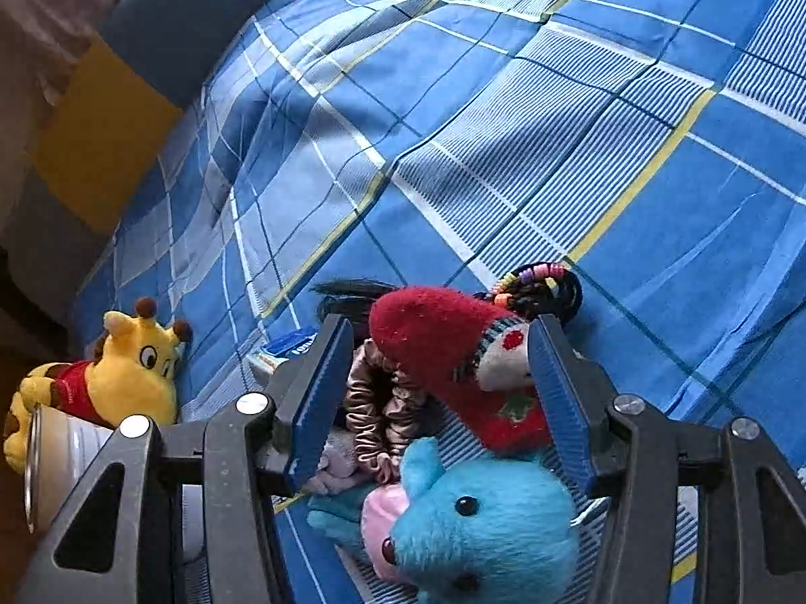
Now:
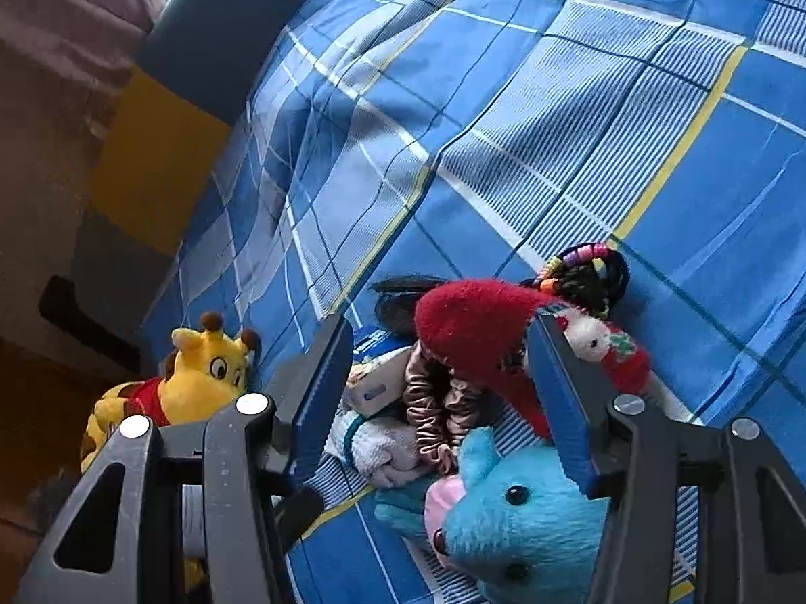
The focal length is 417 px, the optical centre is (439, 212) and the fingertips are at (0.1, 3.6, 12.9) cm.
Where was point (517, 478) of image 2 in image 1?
[465, 489]
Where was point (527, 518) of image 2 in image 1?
[478, 529]
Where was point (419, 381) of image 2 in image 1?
[361, 387]
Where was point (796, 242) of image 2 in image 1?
[748, 276]
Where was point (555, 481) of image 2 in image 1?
[506, 493]
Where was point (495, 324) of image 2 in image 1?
[450, 333]
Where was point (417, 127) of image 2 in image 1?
[375, 133]
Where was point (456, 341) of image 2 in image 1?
[410, 347]
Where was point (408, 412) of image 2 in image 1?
[347, 418]
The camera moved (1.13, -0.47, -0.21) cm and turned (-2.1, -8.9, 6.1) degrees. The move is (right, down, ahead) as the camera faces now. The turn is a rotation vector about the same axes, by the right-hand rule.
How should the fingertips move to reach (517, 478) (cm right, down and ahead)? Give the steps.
Same point in image 1: (465, 489)
Lens distortion: too large to triangulate
Estimated depth ≈ 12.9 cm
Right of the camera ≈ 2.9 cm
Down from the camera ≈ 9.8 cm
From the fingertips = (right, down, depth) - fingertips = (2.9, 9.8, 12.9) - (0.1, 3.6, 12.9) = (2.8, 6.2, 0.0) cm
Between the fingers? no
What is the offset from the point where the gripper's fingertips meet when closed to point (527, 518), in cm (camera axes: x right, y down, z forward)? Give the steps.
Same point in image 1: (478, 529)
Lens distortion: too large to triangulate
Estimated depth ≈ 11.1 cm
Right of the camera ≈ 3.0 cm
Down from the camera ≈ 10.4 cm
From the fingertips = (right, down, depth) - fingertips = (3.0, 10.4, 11.1) - (0.1, 3.6, 12.9) = (2.9, 6.8, -1.8) cm
Between the fingers? no
